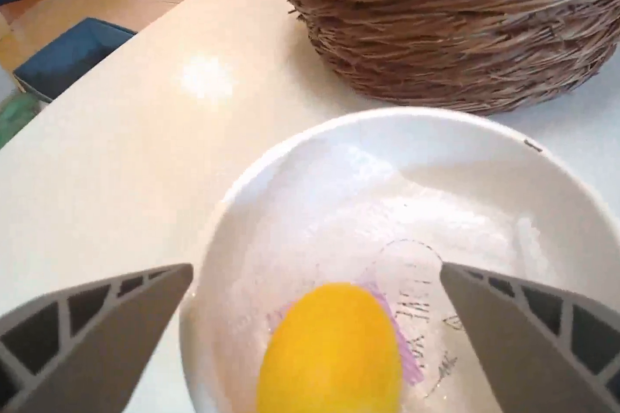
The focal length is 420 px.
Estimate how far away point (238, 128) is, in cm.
25.0
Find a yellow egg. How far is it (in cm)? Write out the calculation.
Position in the image: (325, 380)
Endpoints: (259, 368), (402, 392)
Size in the image = √((402 - 259)² + (392 - 368)²) = 145 px
Physical size ≈ 4.0 cm
Distance from the camera = focal length × physical size / size in the image = 420 × 4.0 / 145 = 11.6 cm
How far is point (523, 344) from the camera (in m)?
0.078
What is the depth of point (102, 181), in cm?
23.9
